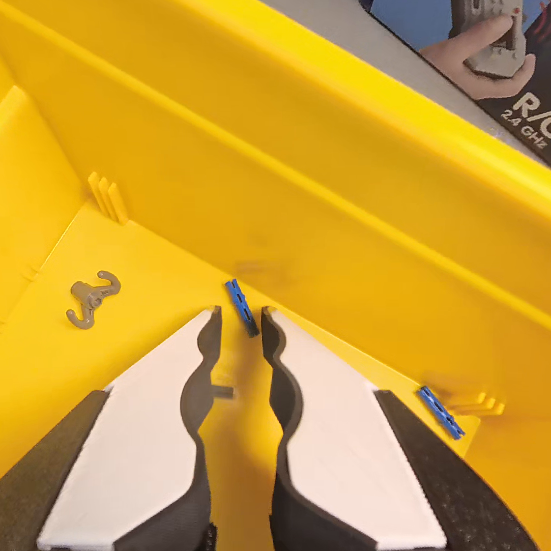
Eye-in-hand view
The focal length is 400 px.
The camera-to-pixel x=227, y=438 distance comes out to fourteen centimetres.
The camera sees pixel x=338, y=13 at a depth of twenty-one centimetres.
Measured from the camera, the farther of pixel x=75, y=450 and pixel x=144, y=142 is pixel x=144, y=142.
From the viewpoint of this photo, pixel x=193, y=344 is eleven centimetres away.
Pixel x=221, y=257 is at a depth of fifteen centimetres.
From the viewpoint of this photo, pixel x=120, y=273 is fifteen centimetres away.
